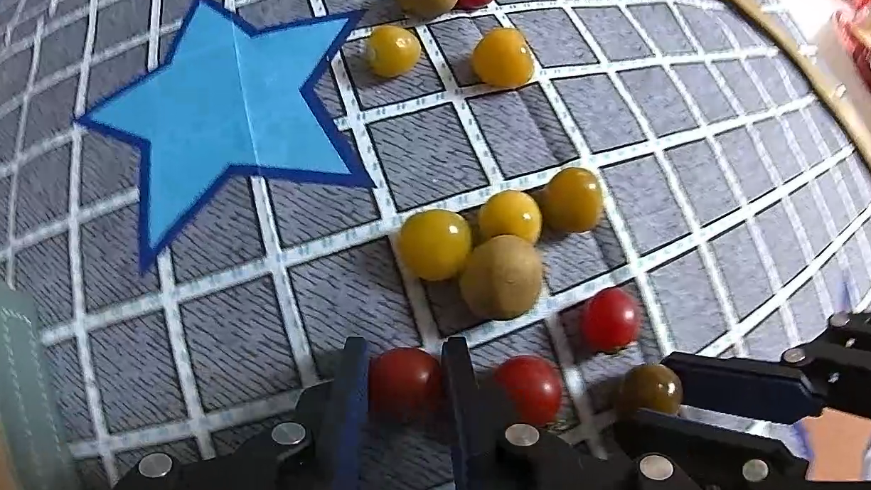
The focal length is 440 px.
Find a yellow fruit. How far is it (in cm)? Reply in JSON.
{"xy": [436, 241], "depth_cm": 12.4}
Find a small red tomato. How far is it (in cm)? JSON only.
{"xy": [530, 379], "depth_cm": 11.2}
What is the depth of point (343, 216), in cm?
14.3
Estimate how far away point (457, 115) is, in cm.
15.9
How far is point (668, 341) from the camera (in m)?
0.135
